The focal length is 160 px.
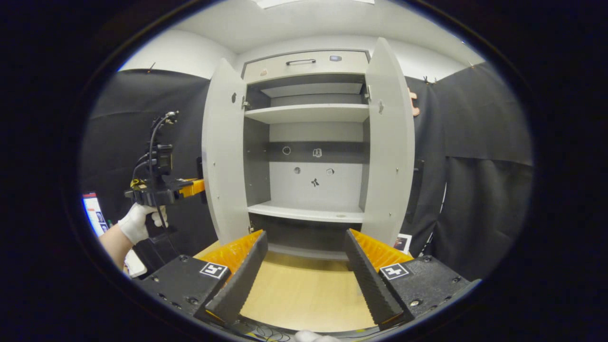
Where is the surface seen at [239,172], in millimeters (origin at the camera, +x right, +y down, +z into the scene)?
(-242, -8, 520)

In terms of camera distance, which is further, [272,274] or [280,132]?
[280,132]

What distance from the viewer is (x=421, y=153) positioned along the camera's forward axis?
2.779 feet

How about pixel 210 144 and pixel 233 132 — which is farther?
pixel 233 132

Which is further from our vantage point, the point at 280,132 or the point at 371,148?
the point at 280,132

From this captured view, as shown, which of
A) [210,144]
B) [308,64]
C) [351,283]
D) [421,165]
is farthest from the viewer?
[351,283]

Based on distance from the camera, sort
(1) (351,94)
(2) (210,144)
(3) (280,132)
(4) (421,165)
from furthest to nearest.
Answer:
(3) (280,132), (1) (351,94), (2) (210,144), (4) (421,165)

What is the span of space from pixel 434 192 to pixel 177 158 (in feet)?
6.334

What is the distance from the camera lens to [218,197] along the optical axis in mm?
393

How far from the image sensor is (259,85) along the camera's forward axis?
0.520 meters

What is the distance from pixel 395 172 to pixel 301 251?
612mm

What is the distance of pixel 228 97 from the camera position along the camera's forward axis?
38.0 cm

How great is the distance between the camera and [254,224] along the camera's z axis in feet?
2.104

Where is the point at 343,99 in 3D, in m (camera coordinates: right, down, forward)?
(0.192, -0.436, 0.670)

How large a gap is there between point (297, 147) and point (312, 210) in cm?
39.5

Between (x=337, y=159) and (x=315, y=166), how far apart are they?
124 millimetres

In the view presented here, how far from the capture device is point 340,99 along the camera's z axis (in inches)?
26.54

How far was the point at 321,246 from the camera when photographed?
0.678 m

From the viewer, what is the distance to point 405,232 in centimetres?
96.2

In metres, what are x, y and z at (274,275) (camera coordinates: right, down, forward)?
(-0.159, 0.586, 0.610)

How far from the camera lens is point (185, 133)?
31.68 inches

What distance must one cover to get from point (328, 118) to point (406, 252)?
81.8 cm

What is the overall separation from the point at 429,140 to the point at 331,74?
0.900m
